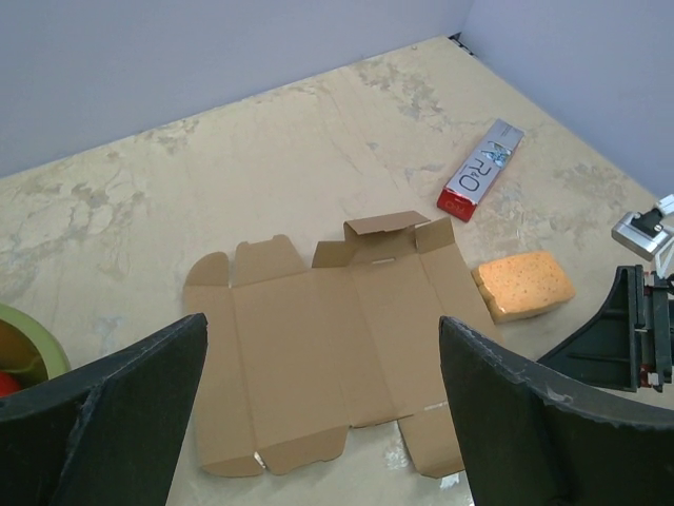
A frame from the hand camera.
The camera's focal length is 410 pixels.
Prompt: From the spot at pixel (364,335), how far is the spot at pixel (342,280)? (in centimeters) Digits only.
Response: 7.0

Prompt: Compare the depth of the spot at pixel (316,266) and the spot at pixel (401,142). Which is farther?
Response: spot at pixel (401,142)

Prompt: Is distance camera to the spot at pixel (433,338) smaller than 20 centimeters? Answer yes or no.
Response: no

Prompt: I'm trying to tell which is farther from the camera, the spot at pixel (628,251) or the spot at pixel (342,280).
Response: spot at pixel (628,251)

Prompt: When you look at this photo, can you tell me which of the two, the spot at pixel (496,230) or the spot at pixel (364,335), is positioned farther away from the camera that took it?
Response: spot at pixel (496,230)

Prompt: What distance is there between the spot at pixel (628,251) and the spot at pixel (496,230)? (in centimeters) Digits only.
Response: 19.7

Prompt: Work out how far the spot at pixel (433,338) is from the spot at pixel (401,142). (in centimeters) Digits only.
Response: 31.1

